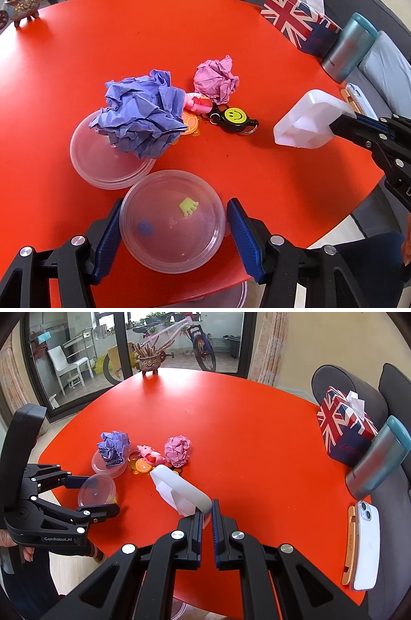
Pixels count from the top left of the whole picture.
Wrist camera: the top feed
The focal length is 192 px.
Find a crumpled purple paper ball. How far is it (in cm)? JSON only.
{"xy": [141, 118], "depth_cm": 9.8}
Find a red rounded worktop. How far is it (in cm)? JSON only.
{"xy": [20, 131], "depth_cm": 13.5}
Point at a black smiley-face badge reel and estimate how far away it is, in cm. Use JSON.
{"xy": [235, 120], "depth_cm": 15.5}
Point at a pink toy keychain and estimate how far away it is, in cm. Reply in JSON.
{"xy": [199, 104], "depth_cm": 13.9}
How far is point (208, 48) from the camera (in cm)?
22.1
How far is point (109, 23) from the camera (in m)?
0.226
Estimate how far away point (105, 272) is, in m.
0.070
